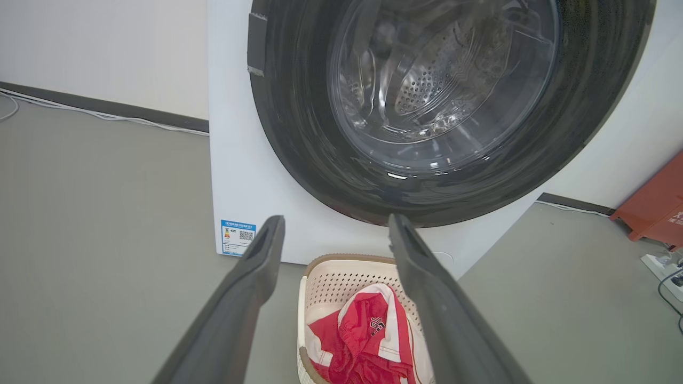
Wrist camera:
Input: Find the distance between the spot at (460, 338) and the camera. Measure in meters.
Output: about 0.060 meters
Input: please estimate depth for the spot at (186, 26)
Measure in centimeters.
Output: about 70.8 centimeters
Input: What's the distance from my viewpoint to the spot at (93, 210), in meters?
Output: about 0.609 meters
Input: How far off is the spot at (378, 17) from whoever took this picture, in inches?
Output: about 13.4 inches
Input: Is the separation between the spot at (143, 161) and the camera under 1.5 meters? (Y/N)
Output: Y
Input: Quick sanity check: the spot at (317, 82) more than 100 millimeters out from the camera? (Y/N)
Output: Y
